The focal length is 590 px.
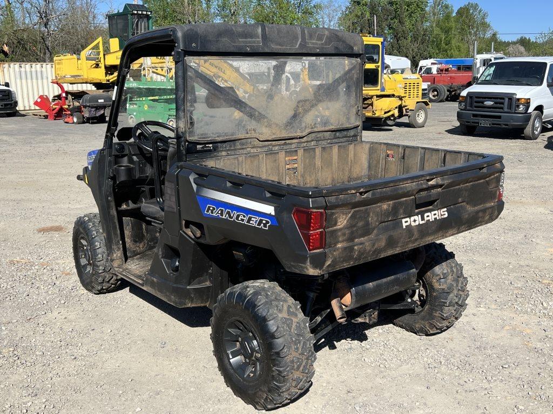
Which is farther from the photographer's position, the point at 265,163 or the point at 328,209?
the point at 265,163

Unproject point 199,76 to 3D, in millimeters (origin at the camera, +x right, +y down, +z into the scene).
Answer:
(-515, -876, 3930)

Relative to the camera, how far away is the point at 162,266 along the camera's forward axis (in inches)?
166

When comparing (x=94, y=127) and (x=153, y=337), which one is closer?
(x=153, y=337)

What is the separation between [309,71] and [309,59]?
10 centimetres

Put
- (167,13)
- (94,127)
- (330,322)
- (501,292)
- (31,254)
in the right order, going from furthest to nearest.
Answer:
1. (167,13)
2. (94,127)
3. (31,254)
4. (501,292)
5. (330,322)

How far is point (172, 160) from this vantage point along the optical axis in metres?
4.13

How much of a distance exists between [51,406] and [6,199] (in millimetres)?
6367

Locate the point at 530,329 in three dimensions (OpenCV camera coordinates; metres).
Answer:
(2.04, 0.98, 4.71)

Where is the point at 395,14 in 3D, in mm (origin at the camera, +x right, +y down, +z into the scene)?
(11789, -19201, 58406)

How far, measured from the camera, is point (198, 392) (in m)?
3.83

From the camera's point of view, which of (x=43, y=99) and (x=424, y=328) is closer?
(x=424, y=328)

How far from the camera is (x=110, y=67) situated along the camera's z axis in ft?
72.6

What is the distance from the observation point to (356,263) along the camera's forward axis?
3.34 meters

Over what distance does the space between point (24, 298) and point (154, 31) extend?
2.84 m

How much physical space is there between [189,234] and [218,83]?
3.49ft

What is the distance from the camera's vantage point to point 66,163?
12.6 metres

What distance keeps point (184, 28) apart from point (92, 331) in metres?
2.49

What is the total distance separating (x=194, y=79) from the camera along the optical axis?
3910mm

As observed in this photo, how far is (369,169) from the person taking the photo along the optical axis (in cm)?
507

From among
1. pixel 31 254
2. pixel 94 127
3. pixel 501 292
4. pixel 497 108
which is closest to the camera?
pixel 501 292

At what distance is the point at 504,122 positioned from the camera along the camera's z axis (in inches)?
621

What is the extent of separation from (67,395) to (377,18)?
189ft
